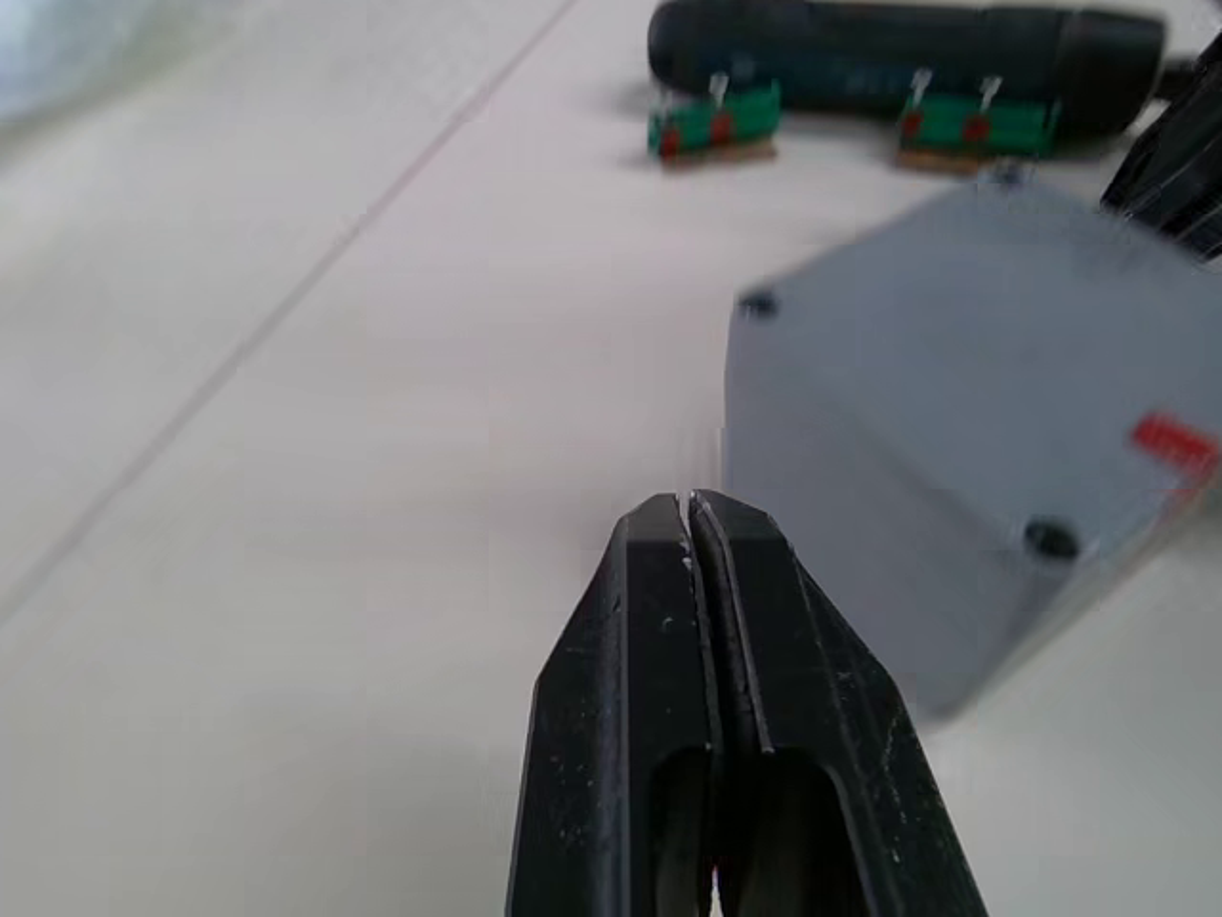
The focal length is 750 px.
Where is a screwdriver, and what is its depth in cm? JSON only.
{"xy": [900, 48], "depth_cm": 24.8}
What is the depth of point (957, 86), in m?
0.247
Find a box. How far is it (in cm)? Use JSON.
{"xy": [915, 438], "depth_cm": 11.5}
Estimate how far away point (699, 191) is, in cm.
25.2
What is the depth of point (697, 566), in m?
0.076
